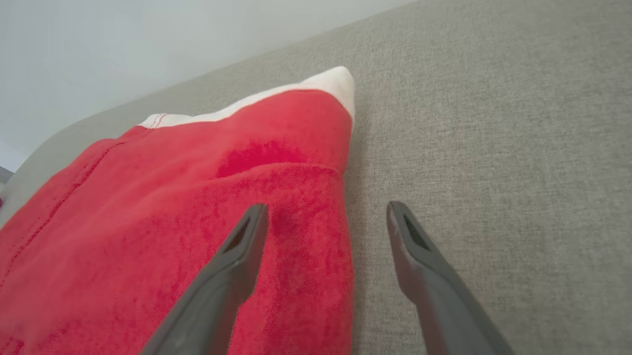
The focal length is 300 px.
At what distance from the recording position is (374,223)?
14.8 centimetres

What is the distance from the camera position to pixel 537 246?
106 millimetres

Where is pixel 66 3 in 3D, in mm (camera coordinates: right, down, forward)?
(-389, -271, 493)

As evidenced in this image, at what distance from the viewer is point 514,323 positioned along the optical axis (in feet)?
0.31

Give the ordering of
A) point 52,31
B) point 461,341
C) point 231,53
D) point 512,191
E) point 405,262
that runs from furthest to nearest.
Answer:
1. point 52,31
2. point 231,53
3. point 512,191
4. point 405,262
5. point 461,341

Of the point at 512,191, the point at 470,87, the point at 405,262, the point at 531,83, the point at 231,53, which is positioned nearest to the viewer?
the point at 405,262

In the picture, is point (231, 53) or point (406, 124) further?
point (231, 53)

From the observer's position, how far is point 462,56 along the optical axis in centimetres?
19.7

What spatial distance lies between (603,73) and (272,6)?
39.5cm

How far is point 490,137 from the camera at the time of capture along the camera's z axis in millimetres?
145

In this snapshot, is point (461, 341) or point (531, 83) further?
point (531, 83)

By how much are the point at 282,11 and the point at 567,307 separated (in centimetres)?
45.1

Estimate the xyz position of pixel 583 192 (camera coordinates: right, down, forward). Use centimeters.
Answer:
(10.8, 0.6, 10.9)

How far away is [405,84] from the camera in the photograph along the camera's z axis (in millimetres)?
207

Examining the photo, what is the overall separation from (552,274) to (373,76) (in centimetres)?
18.2

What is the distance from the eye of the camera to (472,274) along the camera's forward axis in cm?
11.1

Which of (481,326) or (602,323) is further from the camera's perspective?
(602,323)

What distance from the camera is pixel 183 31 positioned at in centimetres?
48.5

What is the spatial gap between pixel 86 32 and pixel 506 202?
66.8 cm

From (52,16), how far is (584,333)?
0.75 meters

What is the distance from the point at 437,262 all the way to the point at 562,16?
0.20 m

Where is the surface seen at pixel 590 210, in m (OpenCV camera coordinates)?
(0.107, 0.012, 0.104)

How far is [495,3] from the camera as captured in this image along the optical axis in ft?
0.73
